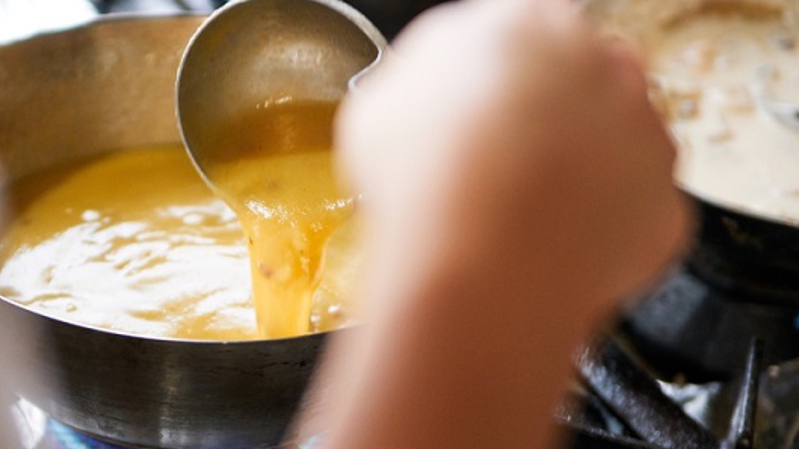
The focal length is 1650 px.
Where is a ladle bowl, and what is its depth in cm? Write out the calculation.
Location: (268, 61)
Opposite edges: (175, 106), (363, 15)
Apparent span = √((363 − 175)² + (106 − 15)²) = 209 px
Physical span ≈ 10.5 cm
Distance = focal length × physical span / apparent span = 1650 × 10.5 / 209 = 82.9 cm
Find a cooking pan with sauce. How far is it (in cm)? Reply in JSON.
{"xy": [91, 360], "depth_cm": 67.7}
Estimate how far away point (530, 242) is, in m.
0.566
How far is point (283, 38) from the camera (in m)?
0.828
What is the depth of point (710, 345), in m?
0.913
